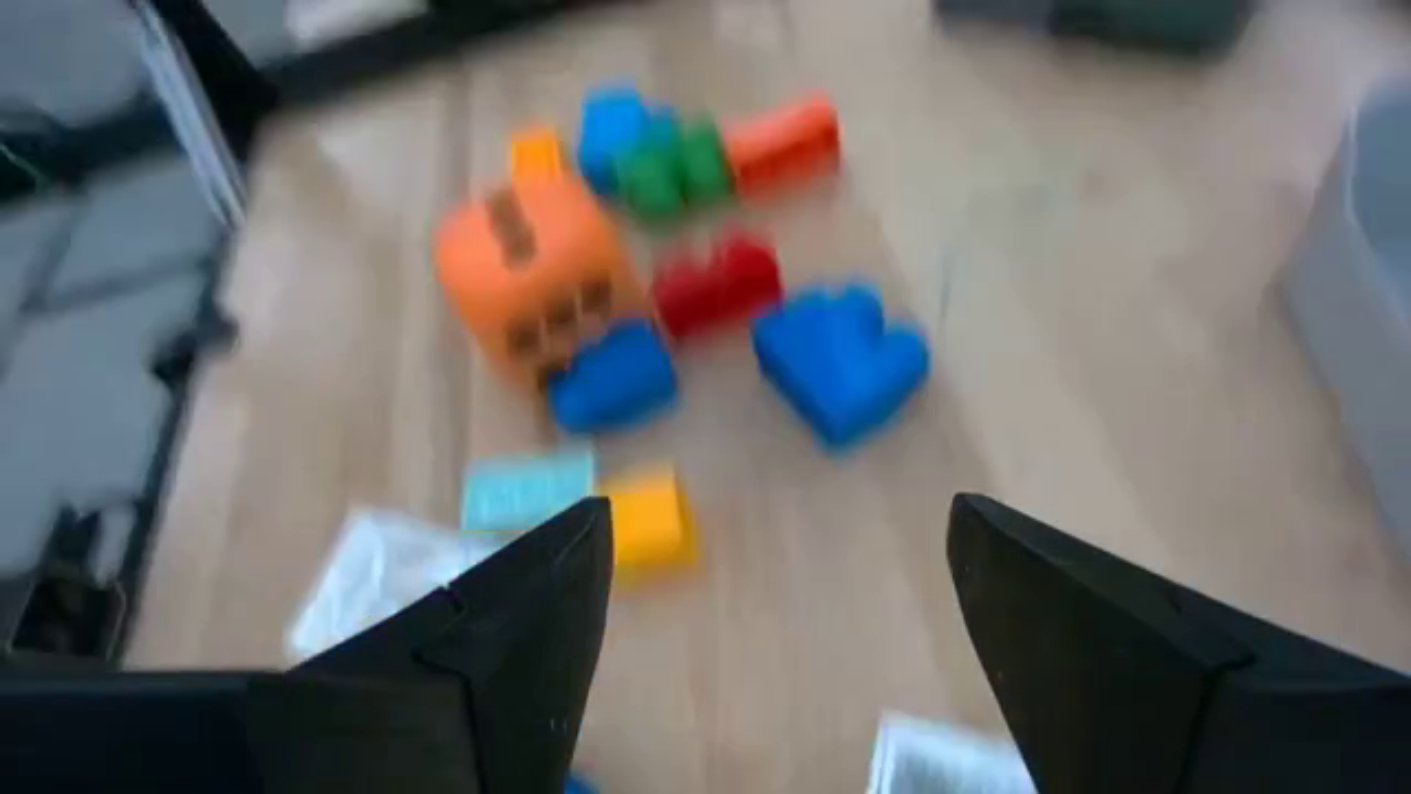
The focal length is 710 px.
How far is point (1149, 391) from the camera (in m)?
0.299
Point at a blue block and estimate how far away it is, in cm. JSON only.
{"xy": [845, 362], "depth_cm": 30.4}
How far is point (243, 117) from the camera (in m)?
0.569
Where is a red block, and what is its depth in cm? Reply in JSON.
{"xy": [717, 294], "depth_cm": 35.3}
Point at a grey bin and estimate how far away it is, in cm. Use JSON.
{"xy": [1350, 267], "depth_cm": 25.4}
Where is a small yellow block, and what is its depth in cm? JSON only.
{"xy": [653, 528], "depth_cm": 28.5}
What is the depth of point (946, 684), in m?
0.259
